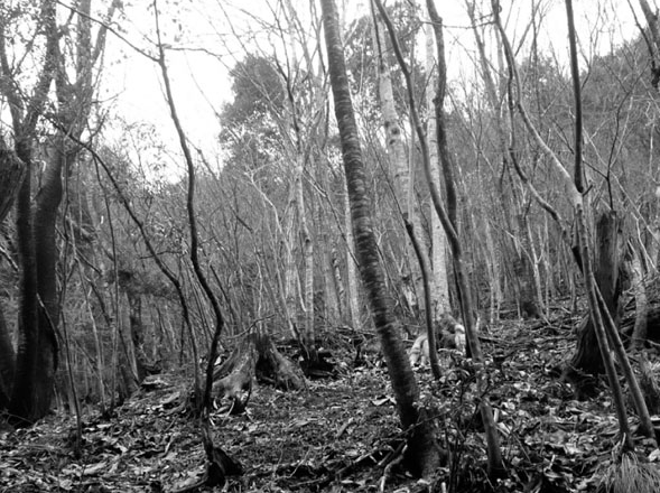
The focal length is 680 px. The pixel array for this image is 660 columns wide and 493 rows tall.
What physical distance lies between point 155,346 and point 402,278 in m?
9.64

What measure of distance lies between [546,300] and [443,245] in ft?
23.4

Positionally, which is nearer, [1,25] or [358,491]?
[358,491]

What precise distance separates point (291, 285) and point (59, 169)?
6.72 metres

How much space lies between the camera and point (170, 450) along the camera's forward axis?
772 centimetres

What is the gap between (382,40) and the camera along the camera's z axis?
15445 mm

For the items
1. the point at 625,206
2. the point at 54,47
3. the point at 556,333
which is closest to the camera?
the point at 54,47

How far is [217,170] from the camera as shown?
2062cm

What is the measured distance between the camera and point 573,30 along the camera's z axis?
17.0 feet

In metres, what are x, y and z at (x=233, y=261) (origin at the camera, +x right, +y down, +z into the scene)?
(-2.73, 0.46, 19.18)

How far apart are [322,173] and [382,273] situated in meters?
12.6

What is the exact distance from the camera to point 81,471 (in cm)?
700

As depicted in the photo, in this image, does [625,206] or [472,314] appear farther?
[625,206]

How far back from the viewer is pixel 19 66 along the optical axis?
8678 millimetres

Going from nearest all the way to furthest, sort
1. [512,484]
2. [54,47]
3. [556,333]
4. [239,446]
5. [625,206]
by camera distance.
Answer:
1. [512,484]
2. [239,446]
3. [54,47]
4. [556,333]
5. [625,206]

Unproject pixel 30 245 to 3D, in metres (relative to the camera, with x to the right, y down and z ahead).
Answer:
(-4.65, 0.01, 10.52)

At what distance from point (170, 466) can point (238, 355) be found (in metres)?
3.38

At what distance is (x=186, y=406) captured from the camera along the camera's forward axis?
9.34 meters

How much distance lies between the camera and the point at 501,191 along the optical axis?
1650 cm

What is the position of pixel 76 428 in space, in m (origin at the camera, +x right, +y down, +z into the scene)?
(-3.10, 2.23, 8.08)

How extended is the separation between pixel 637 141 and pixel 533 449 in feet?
62.8

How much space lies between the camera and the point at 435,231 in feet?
41.1

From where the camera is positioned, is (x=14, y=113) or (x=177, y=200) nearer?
(x=14, y=113)
